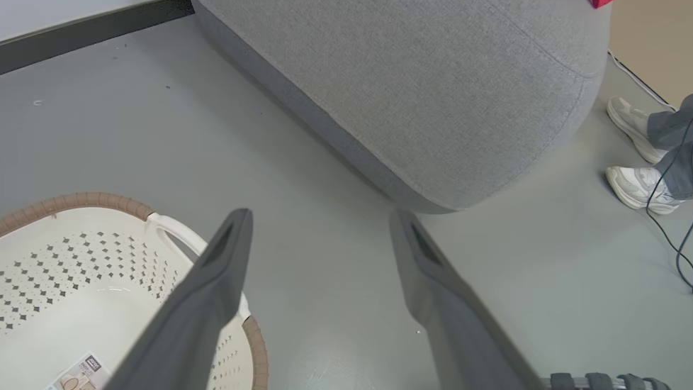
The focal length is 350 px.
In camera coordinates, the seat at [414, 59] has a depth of thirty-six centimetres.
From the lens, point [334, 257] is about fifty centimetres away.
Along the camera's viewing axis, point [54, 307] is thirty-two centimetres out.
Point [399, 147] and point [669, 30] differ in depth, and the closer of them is point [399, 147].
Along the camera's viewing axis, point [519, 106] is thirty-five centimetres out.
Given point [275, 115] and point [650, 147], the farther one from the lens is point [650, 147].
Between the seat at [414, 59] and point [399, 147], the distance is twelve centimetres.
